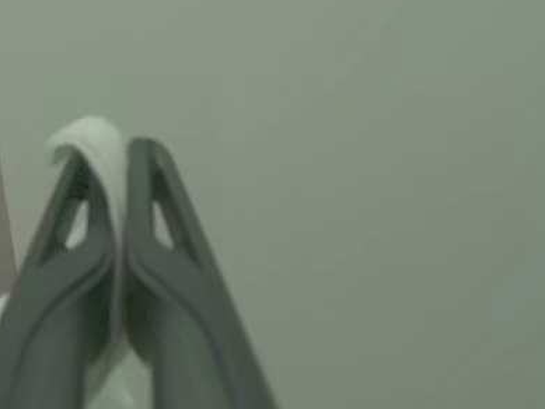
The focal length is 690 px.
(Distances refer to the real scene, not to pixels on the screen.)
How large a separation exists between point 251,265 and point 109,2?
20.5cm

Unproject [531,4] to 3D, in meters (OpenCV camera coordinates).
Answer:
(0.166, -0.132, 0.474)

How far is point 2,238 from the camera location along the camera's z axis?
462 millimetres

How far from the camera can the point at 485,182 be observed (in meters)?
0.488

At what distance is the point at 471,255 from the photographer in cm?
49.5

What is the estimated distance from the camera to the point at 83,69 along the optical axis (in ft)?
1.480

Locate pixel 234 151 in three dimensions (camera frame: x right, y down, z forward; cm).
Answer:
(-2.7, -3.6, 46.9)

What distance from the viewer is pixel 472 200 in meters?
0.489

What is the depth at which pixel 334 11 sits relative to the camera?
18.20 inches

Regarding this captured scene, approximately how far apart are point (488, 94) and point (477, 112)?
0.54 inches

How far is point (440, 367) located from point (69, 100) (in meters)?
0.309

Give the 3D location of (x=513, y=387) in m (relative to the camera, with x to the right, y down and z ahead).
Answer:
(0.155, 0.119, 0.510)

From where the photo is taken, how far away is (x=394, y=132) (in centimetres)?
47.7

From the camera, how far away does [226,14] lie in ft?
1.494

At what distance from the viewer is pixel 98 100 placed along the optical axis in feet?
1.493
